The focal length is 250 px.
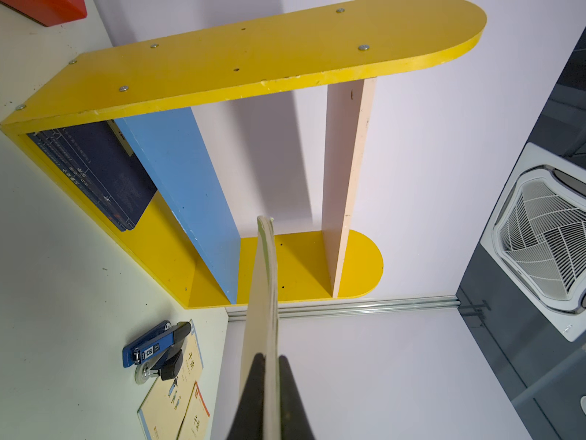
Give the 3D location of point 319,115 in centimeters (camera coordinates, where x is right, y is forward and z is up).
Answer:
(6.2, 62.2, 24.0)

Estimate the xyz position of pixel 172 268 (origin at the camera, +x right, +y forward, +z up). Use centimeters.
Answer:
(-30.7, 59.2, -11.5)

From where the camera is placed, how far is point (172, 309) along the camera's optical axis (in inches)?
23.42

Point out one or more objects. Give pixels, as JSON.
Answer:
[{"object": "book", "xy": [262, 286]}]

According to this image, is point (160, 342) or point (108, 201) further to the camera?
point (160, 342)

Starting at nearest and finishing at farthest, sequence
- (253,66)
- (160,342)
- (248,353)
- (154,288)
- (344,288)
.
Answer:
(248,353), (253,66), (160,342), (154,288), (344,288)

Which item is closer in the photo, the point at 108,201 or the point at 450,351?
the point at 108,201

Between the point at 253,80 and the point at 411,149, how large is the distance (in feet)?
1.77

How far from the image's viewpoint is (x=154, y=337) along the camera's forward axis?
461mm

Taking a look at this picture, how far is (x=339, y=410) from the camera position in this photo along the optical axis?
2.635 ft

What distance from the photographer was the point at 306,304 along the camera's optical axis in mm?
1017

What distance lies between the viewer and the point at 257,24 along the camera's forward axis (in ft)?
1.14

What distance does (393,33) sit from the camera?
0.28 metres

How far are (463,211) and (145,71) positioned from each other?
868 millimetres

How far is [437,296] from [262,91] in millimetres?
1070

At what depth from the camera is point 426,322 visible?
977mm

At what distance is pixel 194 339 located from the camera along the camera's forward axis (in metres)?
0.70

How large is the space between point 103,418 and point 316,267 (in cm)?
50.8
